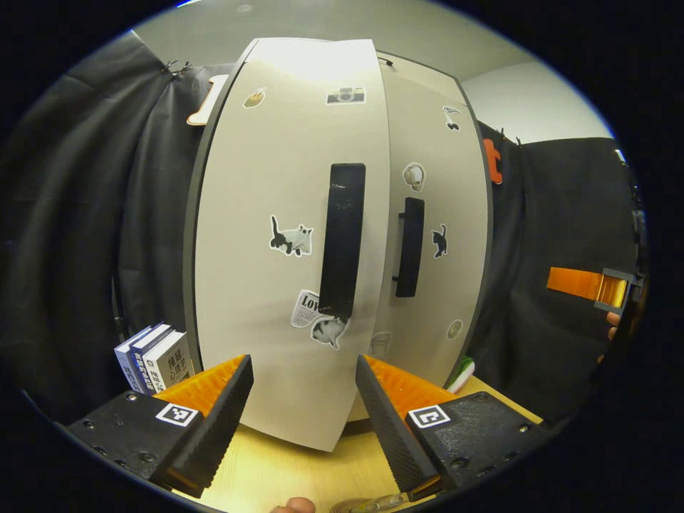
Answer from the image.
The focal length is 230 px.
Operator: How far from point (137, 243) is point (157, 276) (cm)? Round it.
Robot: ~14 centimetres.
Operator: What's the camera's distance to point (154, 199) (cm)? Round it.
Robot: ~50 centimetres.
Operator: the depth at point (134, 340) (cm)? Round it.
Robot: ~29 centimetres.
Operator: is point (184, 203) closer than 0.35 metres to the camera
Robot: No.
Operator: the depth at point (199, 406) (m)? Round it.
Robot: ~0.06 metres.
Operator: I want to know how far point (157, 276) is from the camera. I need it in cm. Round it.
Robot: ~53 centimetres.
